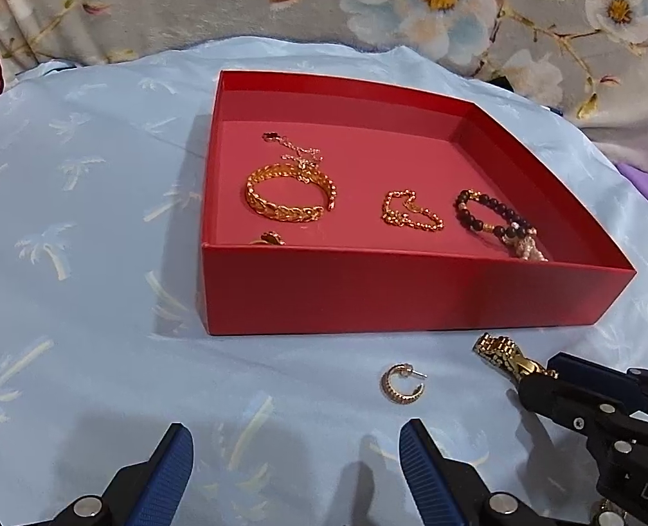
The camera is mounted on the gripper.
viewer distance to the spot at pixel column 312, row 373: 6.1 inches
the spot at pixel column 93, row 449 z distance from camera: 4.4 inches
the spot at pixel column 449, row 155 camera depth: 13.9 inches
